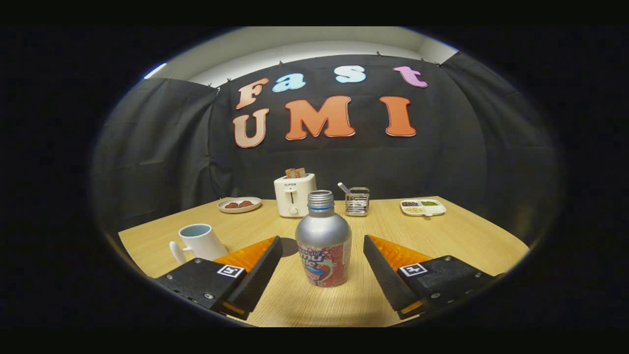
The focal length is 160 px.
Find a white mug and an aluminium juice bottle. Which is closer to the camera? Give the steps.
White mug: at (199, 241), depth ≈ 19.8 cm
Aluminium juice bottle: at (323, 241), depth ≈ 17.5 cm
Depths: 17.5 < 19.8
Closer: aluminium juice bottle
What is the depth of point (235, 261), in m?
0.09
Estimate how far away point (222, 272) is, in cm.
6.4
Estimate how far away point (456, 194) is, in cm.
75.5
